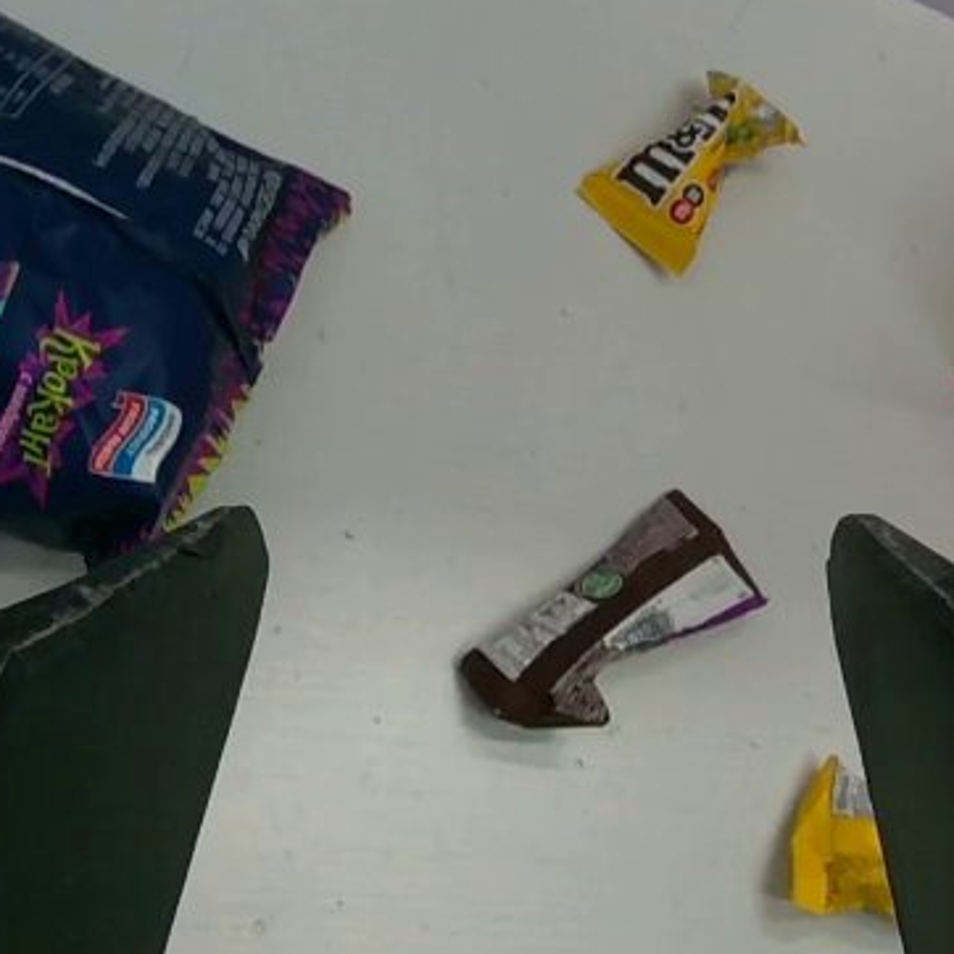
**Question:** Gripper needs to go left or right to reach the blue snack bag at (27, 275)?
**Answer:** left

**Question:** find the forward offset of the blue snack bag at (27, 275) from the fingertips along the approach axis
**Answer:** approximately 0.137 metres

